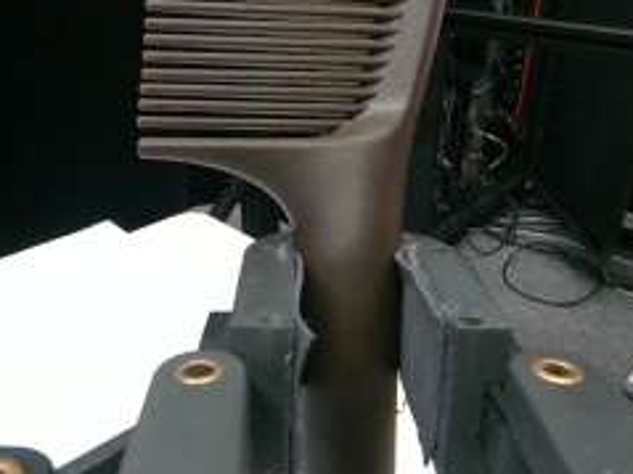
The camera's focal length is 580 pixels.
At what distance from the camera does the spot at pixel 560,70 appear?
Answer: 168.6 centimeters
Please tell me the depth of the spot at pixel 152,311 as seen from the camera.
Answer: 41.5 centimeters
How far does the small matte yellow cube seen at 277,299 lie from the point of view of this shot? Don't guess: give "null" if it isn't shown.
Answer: null
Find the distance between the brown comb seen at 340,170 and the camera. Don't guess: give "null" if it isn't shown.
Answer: 8.2 centimeters
